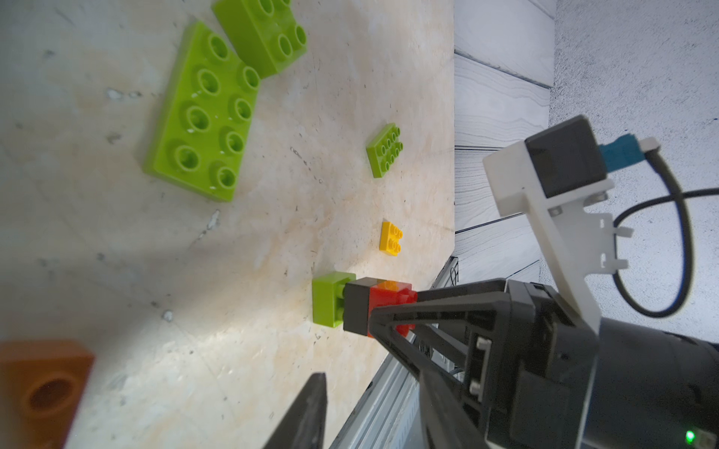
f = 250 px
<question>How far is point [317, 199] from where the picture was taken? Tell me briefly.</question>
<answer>Somewhere near 0.184 m.</answer>
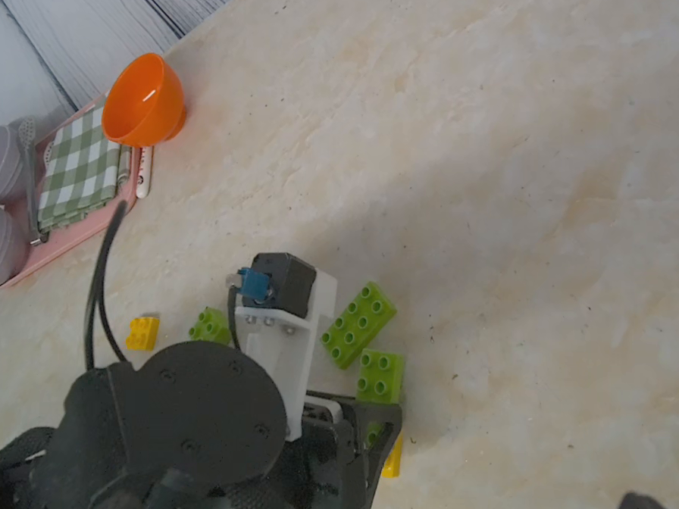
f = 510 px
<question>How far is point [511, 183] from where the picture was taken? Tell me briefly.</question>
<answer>Somewhere near 0.366 m.</answer>
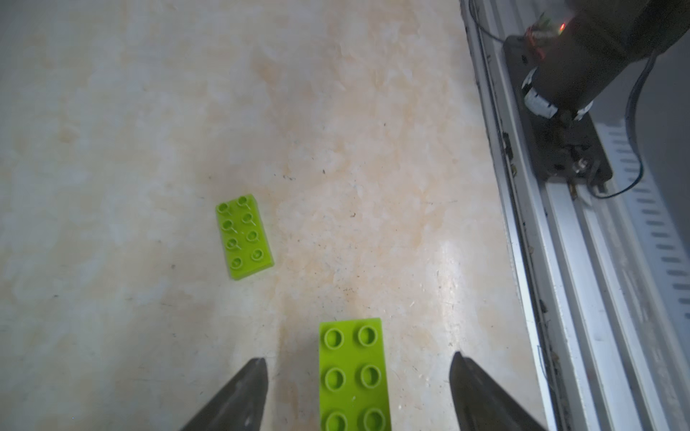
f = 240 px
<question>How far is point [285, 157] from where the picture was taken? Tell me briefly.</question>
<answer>Somewhere near 0.230 m.</answer>
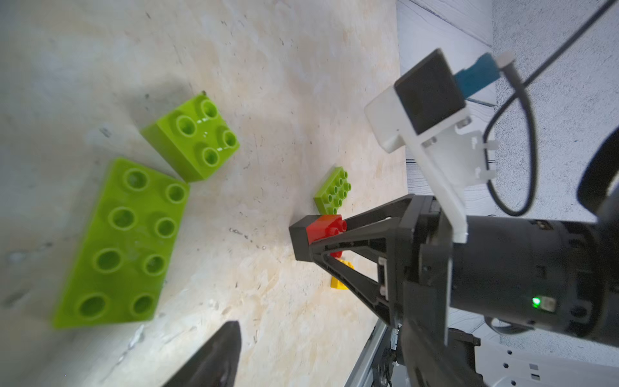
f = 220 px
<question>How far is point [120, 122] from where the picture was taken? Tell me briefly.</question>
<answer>Somewhere near 0.096 m.</answer>
